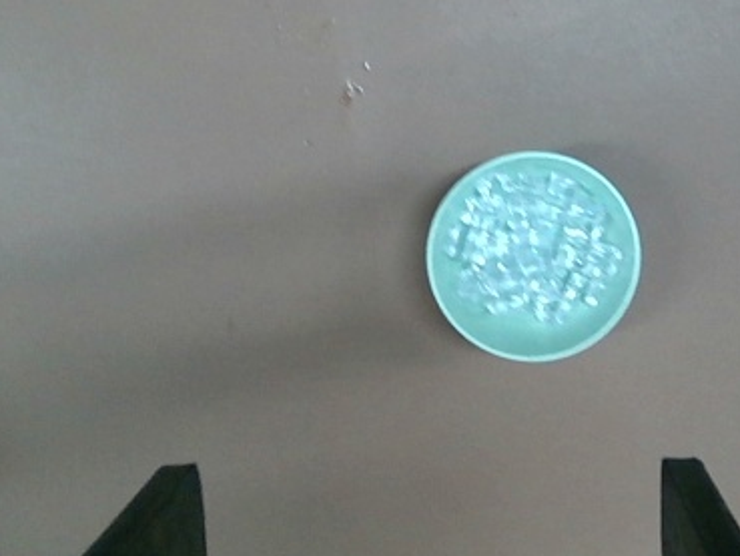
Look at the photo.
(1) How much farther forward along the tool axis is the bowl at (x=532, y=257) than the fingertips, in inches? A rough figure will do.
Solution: 14 inches
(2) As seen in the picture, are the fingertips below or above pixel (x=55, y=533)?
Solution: above
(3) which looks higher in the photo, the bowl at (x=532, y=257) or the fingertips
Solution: the bowl at (x=532, y=257)
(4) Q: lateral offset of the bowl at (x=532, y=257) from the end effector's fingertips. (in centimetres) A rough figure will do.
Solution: 5 centimetres to the right
